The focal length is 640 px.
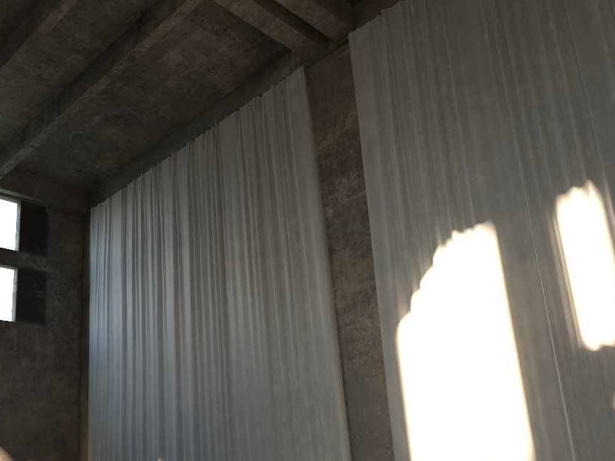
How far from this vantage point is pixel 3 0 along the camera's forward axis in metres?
11.4

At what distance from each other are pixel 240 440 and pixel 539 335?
5771mm

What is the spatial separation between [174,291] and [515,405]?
26.0 feet

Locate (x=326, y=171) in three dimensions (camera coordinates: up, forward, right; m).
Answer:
(1.02, 11.48, 0.34)

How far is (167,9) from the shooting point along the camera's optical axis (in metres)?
11.3

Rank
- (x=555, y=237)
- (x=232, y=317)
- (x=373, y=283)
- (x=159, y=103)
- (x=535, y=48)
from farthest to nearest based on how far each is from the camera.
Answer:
(x=159, y=103), (x=232, y=317), (x=373, y=283), (x=535, y=48), (x=555, y=237)

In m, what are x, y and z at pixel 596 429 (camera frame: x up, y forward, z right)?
(-2.29, 7.12, 3.35)

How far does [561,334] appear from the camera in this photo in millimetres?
7705

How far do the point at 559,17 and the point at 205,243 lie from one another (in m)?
7.63

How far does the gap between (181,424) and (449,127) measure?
758cm

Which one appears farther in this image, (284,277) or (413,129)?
(284,277)

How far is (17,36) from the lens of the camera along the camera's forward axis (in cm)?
1179

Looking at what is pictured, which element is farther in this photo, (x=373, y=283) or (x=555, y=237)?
(x=373, y=283)

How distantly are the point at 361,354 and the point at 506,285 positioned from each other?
268cm

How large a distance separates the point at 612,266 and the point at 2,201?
4093 cm

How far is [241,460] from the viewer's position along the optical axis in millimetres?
10978

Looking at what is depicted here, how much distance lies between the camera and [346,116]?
37.6ft

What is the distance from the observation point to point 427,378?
347 inches

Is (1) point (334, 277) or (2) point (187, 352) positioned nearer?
(1) point (334, 277)

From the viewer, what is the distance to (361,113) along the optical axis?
11.0m

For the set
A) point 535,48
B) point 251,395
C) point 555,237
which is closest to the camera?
point 555,237

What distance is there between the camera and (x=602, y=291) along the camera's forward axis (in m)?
7.48

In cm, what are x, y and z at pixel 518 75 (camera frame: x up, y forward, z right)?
(210, 901, 289)
